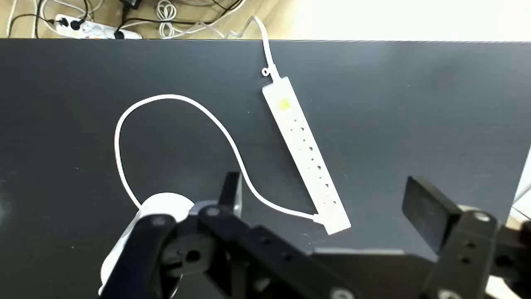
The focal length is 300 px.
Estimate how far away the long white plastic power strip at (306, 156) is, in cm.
57.8
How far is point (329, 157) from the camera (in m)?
0.606
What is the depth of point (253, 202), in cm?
64.1
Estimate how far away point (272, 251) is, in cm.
8.7
